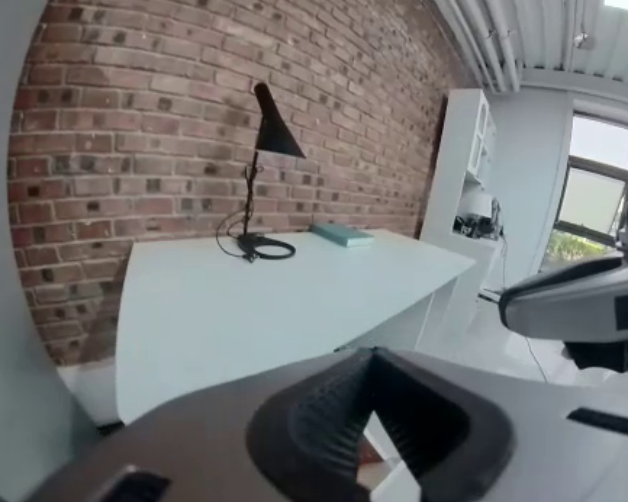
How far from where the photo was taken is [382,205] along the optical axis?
124.3cm

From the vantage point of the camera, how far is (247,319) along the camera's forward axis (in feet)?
1.170

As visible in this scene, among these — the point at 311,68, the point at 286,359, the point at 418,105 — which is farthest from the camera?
the point at 418,105

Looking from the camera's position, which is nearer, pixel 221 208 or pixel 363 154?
pixel 221 208

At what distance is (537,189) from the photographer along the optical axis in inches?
61.79

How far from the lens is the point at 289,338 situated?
1.057 feet

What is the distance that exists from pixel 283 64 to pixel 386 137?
2.199 ft

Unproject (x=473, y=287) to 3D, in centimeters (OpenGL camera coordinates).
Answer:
(113.4, -28.4, -129.5)

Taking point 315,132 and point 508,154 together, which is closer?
point 315,132

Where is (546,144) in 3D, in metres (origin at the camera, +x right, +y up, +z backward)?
(2.466, 1.208, -1.387)

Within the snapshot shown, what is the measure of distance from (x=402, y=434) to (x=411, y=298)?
0.436 metres

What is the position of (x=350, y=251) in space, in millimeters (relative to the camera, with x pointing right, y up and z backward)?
(127, -3, -768)

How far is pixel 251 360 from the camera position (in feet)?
0.904

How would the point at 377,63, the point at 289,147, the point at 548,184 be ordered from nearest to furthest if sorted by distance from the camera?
1. the point at 289,147
2. the point at 377,63
3. the point at 548,184

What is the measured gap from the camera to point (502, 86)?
1416mm

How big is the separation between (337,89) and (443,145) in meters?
0.997

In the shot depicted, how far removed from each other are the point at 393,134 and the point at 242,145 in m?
0.853

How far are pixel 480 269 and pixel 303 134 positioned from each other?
1.412 m

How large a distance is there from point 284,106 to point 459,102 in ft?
4.379

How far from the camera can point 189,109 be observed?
55.3 cm

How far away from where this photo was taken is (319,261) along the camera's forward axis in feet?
2.086

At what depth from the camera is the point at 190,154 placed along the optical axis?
60.8cm

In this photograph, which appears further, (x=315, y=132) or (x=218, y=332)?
(x=315, y=132)
